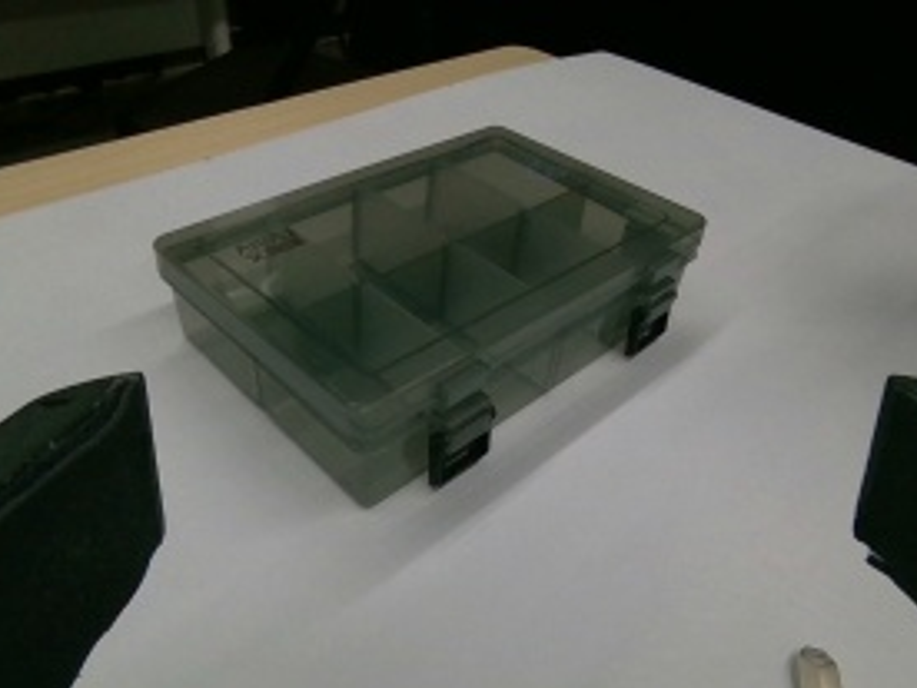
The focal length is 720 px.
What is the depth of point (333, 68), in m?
1.149
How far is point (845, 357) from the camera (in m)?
0.339
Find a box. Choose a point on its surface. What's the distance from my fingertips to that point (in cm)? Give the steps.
Where the fingertips would meet: pixel (527, 440), depth ≈ 11.2 cm
Box: pixel (423, 330), depth ≈ 25.5 cm
Ahead = object depth - fingertip depth = 25.5 - 11.2 = 14.3 cm
Right of the fingertips ≈ -2.3 cm
Down from the fingertips ≈ -3.0 cm
Total distance = √(ahead² + right² + down²) = √(14.3² + (-2.3)² + (-3.0)²) = 14.8 cm
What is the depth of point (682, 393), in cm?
30.9
